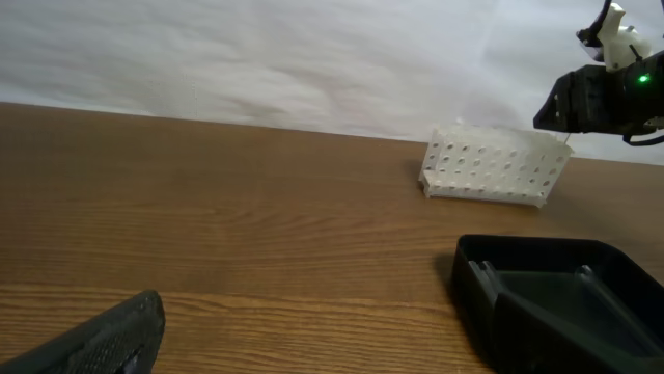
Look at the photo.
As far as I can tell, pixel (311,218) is 15.8 in from the camera.
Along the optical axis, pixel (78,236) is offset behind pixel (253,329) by 2.5 in.
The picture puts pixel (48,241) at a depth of 12.7 in.
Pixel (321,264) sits 13.4 in from the camera.
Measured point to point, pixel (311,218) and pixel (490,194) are 10.5 in apart.
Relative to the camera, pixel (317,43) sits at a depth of 21.5 in.
